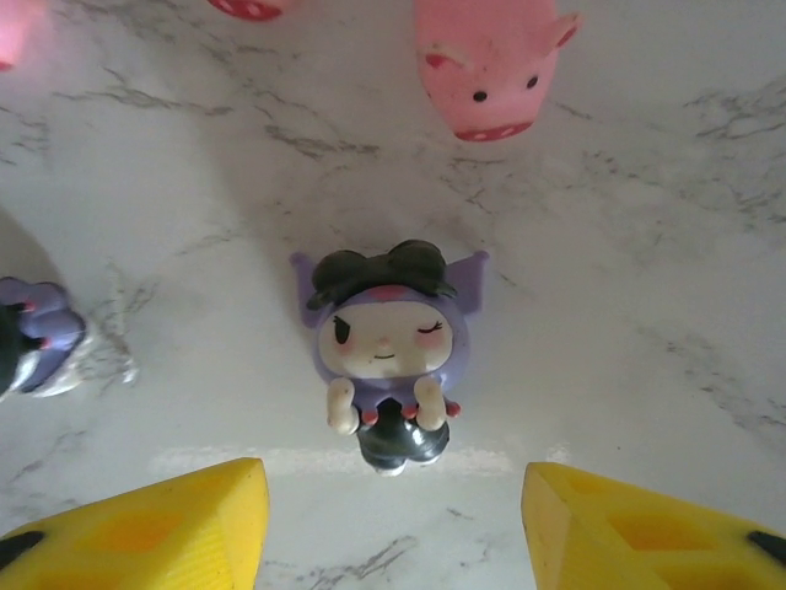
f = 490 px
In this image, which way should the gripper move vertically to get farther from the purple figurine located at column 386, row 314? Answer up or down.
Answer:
down
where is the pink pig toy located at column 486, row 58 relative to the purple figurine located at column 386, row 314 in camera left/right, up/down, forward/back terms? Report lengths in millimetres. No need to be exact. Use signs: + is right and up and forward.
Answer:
20, 51, -2
